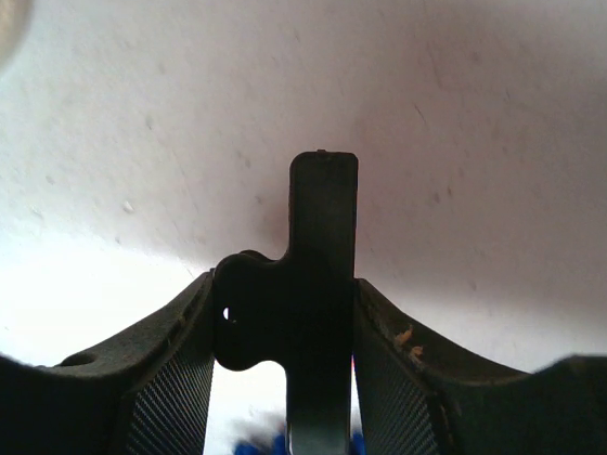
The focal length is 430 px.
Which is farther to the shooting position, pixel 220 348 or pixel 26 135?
pixel 26 135

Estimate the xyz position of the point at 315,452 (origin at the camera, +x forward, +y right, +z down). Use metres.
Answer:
(0.139, 0.004, 0.074)

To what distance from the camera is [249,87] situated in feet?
0.56

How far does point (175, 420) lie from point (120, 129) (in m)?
0.13

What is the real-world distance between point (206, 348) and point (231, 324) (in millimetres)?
22

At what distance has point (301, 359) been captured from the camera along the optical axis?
0.14 m

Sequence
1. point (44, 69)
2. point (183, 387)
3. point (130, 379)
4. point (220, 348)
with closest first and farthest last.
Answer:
point (130, 379), point (183, 387), point (220, 348), point (44, 69)

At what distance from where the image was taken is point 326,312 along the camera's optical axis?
0.441 feet

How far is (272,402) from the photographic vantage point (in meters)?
0.20

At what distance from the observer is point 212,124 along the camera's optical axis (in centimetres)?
17.3

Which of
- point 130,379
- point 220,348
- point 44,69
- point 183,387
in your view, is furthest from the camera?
point 44,69

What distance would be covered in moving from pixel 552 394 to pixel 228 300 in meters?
0.10

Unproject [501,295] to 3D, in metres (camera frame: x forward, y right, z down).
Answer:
(0.197, 0.090, 0.031)

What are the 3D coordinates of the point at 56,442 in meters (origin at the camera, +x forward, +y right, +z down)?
(0.048, -0.028, 0.025)

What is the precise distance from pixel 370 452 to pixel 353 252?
0.184 ft

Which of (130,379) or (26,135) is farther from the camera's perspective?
(26,135)

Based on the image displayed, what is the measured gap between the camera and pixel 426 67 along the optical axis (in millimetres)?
176

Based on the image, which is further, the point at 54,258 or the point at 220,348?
the point at 54,258

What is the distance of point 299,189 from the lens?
13.4 cm

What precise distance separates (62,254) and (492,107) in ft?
0.63

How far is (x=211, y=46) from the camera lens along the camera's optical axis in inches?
6.60

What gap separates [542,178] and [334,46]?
10.6cm

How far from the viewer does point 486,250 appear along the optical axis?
193 millimetres
